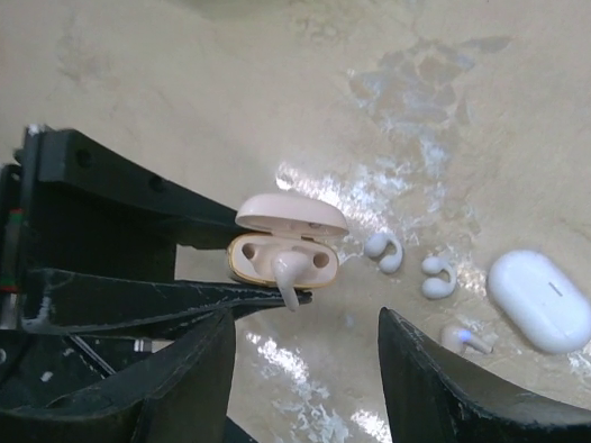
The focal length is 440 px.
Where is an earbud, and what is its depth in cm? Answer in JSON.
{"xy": [290, 273], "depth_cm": 19.8}
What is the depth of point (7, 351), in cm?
38.5
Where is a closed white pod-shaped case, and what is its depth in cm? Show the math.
Position in the image: (542, 300)
Endpoints: (500, 256), (582, 347)
Apparent span = √((582 − 500)² + (347 − 256)²) = 122 px
Real span ≈ 6.7 cm
Depth = focal length × real span ÷ apparent span = 440 × 6.7 ÷ 122 = 24.2 cm
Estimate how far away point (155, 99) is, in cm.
39.9
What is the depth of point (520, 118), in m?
0.296
